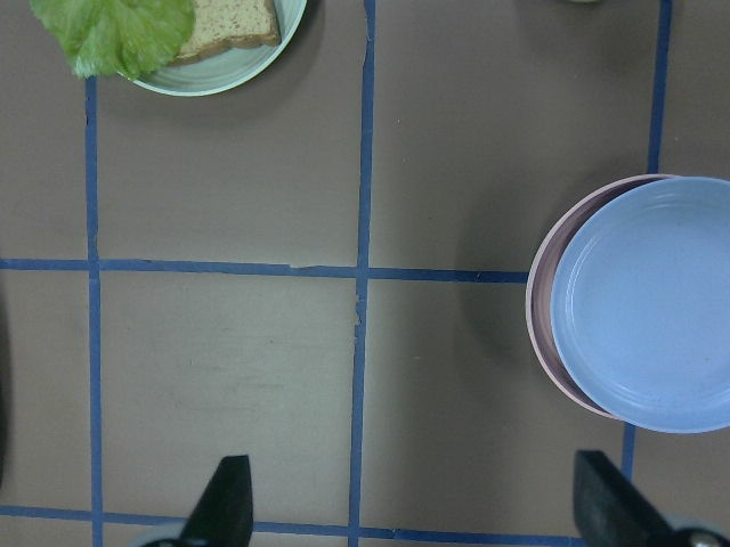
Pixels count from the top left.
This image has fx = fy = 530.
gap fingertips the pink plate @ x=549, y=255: 32.4 cm
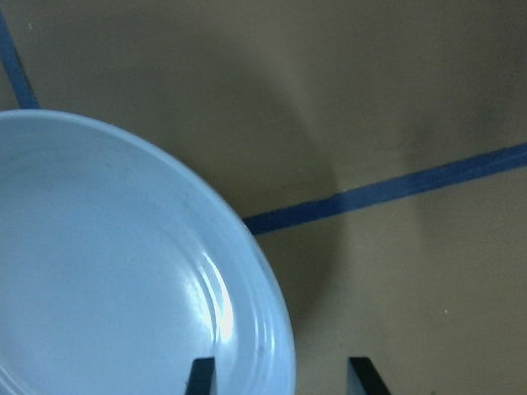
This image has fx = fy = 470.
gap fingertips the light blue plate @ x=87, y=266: 12.1 cm
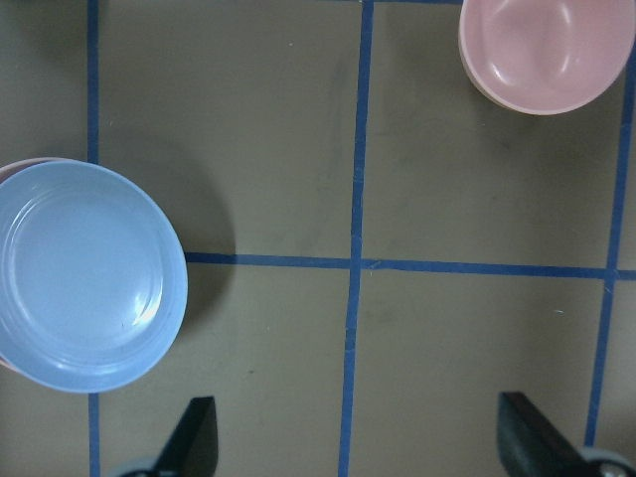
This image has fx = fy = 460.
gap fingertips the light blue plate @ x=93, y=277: 35.1 cm
